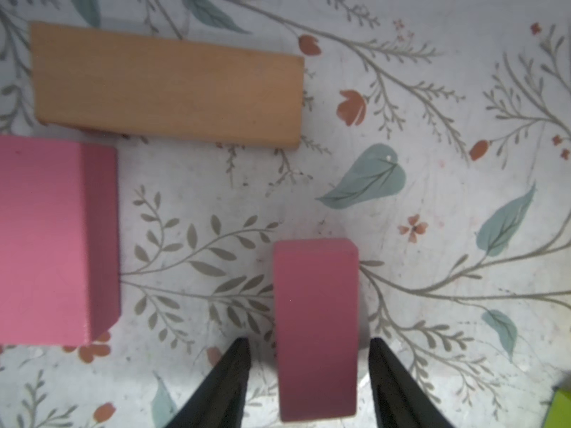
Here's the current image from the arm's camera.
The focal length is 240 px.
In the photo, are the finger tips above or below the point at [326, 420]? above
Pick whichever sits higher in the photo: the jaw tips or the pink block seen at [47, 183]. the pink block seen at [47, 183]
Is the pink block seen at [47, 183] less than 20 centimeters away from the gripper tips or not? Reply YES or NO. YES
